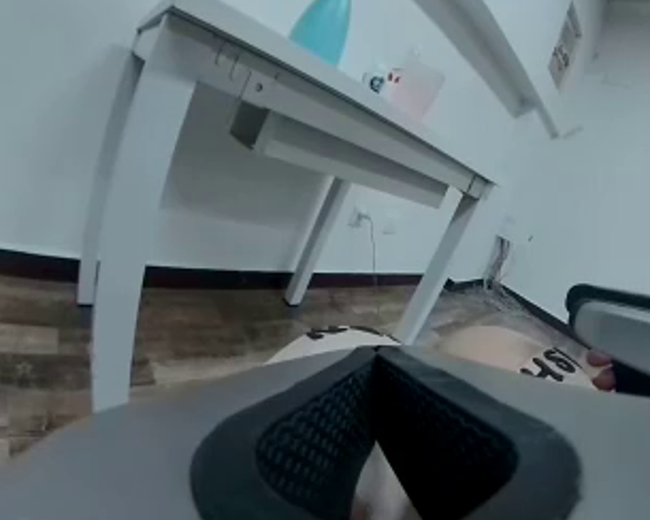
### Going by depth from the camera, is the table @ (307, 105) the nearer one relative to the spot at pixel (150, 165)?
no

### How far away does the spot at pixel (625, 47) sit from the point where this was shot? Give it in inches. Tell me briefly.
The spot at pixel (625, 47) appears at a camera distance of 63.6in.

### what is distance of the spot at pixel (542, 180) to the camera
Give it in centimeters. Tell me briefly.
Seen from the camera, the spot at pixel (542, 180) lies at a depth of 226.7cm.

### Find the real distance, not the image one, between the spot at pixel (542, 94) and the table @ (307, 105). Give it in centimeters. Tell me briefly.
Measured in 3D, the distance from the spot at pixel (542, 94) to the table @ (307, 105) is 209.4cm.

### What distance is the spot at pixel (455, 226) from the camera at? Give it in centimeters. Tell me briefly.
From where the picture was taken, the spot at pixel (455, 226) is about 79.1cm away.

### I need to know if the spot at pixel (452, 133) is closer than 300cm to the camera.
yes

